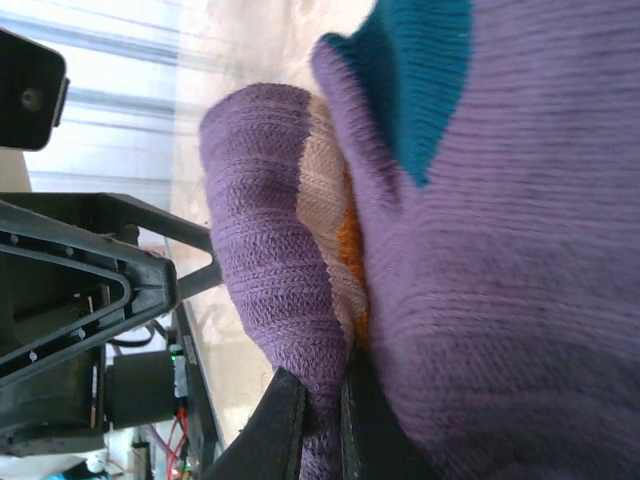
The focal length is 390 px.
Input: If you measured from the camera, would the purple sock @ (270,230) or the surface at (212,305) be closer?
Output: the purple sock @ (270,230)
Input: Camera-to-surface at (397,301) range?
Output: 7.8 centimetres
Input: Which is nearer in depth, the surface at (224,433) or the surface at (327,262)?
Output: the surface at (327,262)
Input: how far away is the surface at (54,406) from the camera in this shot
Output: 29.5 centimetres
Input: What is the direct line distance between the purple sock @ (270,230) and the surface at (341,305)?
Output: 2.2 centimetres
